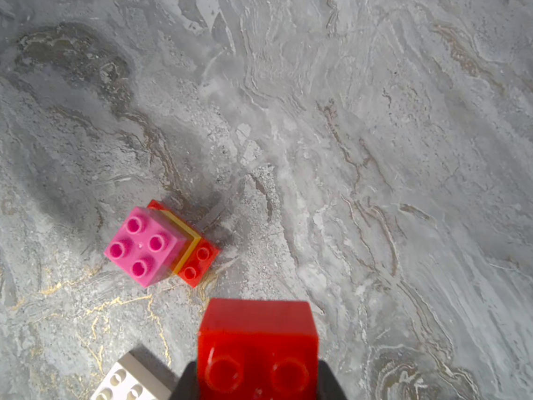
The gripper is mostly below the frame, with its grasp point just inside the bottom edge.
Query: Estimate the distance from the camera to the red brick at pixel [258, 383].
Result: ~3.2 in.
